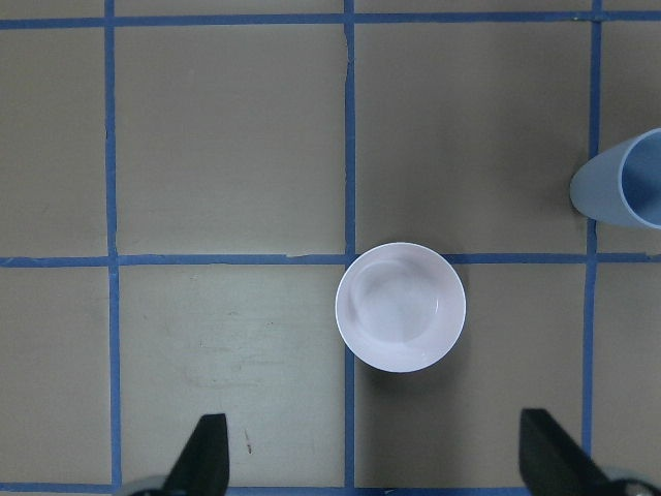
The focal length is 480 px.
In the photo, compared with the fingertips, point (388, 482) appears lower.
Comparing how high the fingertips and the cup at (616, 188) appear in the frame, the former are lower.
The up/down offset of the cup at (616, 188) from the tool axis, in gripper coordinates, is 8 cm up.
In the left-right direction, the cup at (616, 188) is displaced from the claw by 21 cm right.
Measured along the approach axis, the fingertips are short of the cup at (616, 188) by 23 cm.
